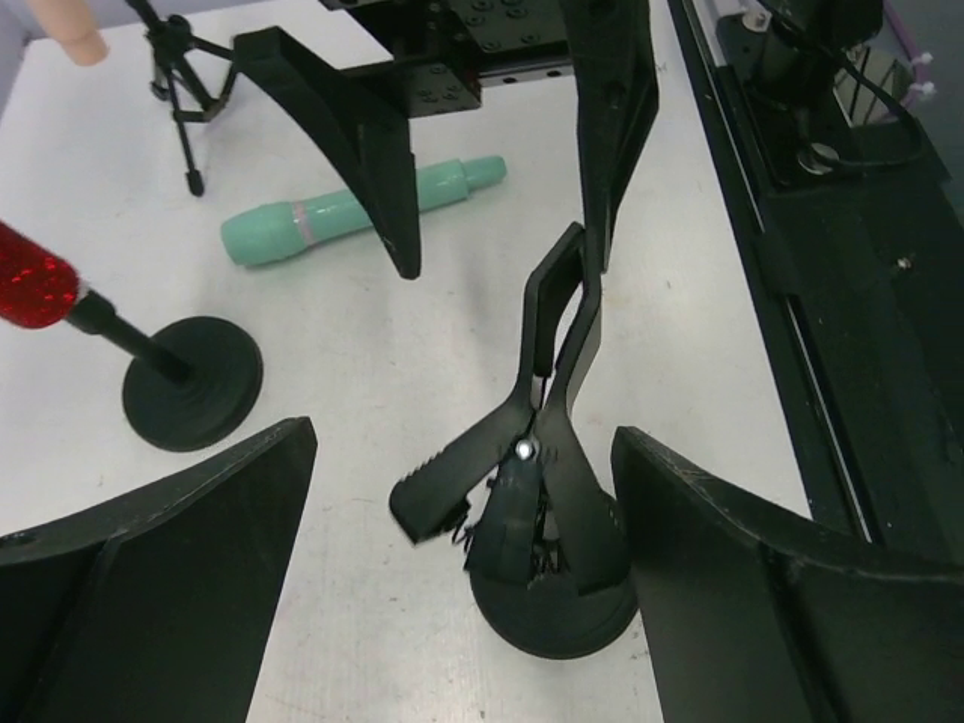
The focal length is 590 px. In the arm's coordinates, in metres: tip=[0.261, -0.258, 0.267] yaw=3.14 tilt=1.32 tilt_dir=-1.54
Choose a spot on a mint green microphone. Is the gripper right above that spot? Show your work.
Mint green microphone: at (273, 232)
Spot straight below the gripper: (532, 561)
Offset right in the picture ≈ -0.193 m
Offset up in the picture ≈ 0.243 m
Picture right, in the arm's axes = (cos(yaw), sin(yaw)) = (cos(3.14), sin(3.14)) = (-1.000, 0.002)
Picture up, in the arm's axes = (-sin(yaw), cos(yaw)) = (-0.002, -1.000)
Move = offset right · picture right + offset up · picture up = -0.193 · (-1.000, 0.002) + 0.243 · (-0.002, -1.000) = (0.193, -0.243) m
New position = tip + move = (0.261, -0.258) + (0.193, -0.243) = (0.454, -0.501) m
Distance to move = √(0.193² + (-0.243)²) = 0.310 m
Lined up (within 0.02 m)? 0.310 ≥ 0.02, so no
